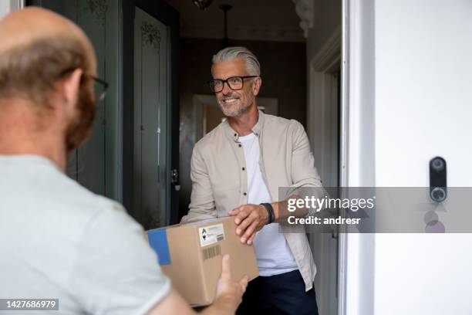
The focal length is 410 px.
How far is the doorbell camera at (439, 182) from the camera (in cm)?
132.6
